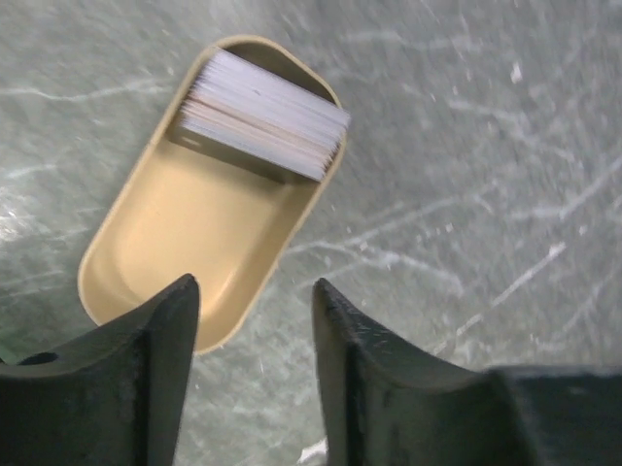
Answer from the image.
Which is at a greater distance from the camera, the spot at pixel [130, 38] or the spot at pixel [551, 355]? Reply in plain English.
In terms of distance to the camera, between the spot at pixel [130, 38] and the spot at pixel [551, 355] the larger belongs to the spot at pixel [551, 355].

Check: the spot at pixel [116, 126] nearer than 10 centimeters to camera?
No.

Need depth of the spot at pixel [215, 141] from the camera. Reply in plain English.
The distance from the camera to the spot at pixel [215, 141] comes out to 22.0 centimeters.

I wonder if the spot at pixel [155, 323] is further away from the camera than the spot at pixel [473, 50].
No.

